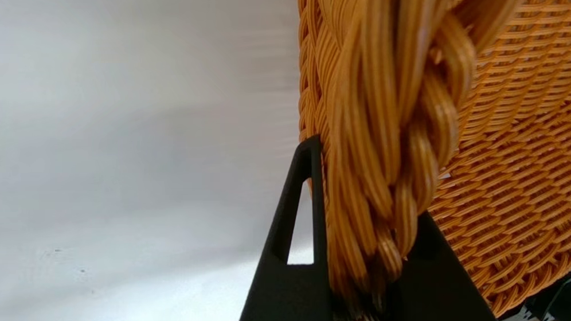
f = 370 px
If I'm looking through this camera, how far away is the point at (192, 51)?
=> Approximately 16.8 cm
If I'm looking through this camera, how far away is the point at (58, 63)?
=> Approximately 15.4 cm
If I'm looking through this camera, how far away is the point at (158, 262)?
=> Approximately 22.2 cm
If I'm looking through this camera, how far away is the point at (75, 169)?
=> Approximately 17.8 cm
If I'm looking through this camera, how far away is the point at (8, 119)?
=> Approximately 15.9 cm
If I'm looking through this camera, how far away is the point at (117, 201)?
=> Approximately 19.3 cm
